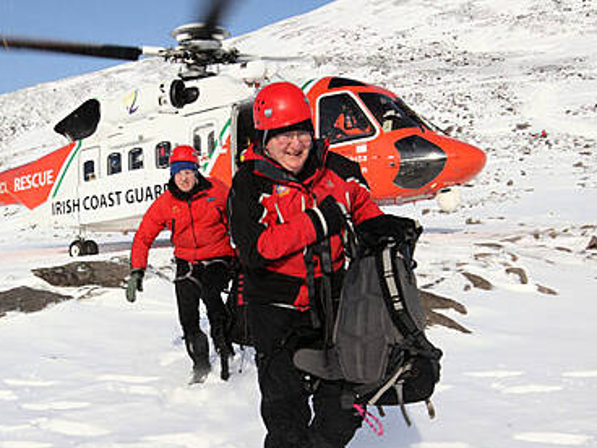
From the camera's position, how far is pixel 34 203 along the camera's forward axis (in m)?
12.6

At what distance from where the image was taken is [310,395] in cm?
282

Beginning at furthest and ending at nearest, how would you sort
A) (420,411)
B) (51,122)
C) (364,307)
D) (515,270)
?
(51,122) > (515,270) > (420,411) > (364,307)

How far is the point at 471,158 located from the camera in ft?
33.3

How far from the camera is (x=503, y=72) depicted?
129ft

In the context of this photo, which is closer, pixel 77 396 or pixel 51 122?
pixel 77 396

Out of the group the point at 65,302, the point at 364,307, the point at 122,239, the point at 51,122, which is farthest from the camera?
the point at 51,122

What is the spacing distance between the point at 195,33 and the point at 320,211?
226 inches

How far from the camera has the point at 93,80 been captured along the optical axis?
56595 mm

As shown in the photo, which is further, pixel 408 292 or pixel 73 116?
pixel 73 116

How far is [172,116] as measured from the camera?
420 inches

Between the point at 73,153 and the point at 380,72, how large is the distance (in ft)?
106

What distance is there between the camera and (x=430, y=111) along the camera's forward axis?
103ft

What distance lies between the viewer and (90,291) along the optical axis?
7.52 meters

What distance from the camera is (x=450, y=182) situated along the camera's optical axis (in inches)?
397

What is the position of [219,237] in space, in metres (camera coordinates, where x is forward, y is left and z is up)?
(4.76, 0.62, -0.11)

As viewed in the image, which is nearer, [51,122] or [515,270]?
[515,270]

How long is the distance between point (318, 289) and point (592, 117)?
28.2 m

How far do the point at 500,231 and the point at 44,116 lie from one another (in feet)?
143

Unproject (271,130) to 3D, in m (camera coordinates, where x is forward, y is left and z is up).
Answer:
(2.72, 0.13, 0.40)

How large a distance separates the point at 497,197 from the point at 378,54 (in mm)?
31914

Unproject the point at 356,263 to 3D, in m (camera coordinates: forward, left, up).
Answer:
(2.61, -0.23, -0.17)

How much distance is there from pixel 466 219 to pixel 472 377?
11.6 metres
